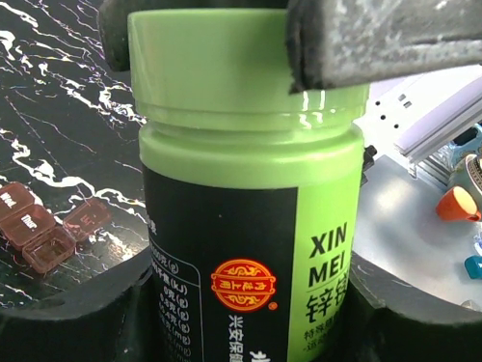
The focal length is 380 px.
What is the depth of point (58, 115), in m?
0.44
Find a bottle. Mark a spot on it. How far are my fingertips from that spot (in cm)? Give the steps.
Where the fingertips would meet: pixel (250, 235), depth: about 14.9 cm
Bottle: pixel (252, 166), depth: about 6.6 cm
Forward = object depth - fingertip depth = 6.6 - 14.9 = -8.3 cm
Right of the fingertips: about 0.1 cm
Down from the fingertips: about -2.3 cm
Total distance = sqrt(forward^2 + right^2 + down^2) = sqrt((-8.3)^2 + 0.1^2 + (-2.3)^2) = 8.6 cm
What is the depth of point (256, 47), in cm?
6.0
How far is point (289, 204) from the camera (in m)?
0.07
